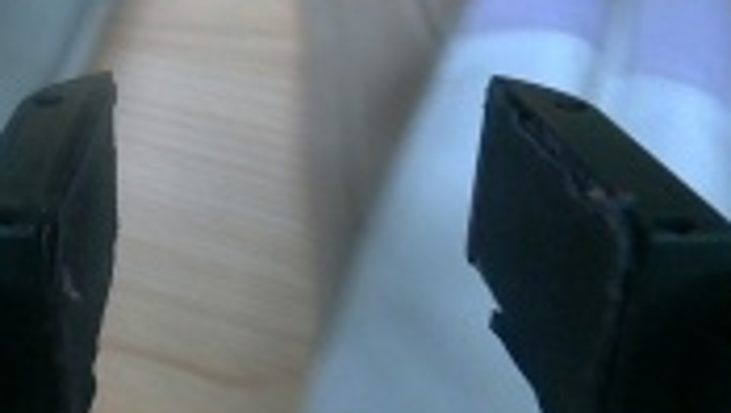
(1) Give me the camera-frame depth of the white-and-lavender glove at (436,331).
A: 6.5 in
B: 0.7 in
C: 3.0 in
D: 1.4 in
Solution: A: 6.5 in
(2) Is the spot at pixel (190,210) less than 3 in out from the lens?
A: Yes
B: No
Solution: B: No
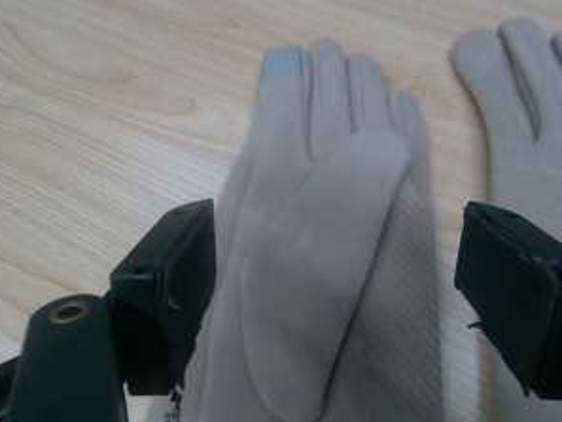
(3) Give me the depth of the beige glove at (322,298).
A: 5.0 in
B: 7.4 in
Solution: A: 5.0 in
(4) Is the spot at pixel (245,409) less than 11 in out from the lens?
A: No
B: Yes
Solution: B: Yes
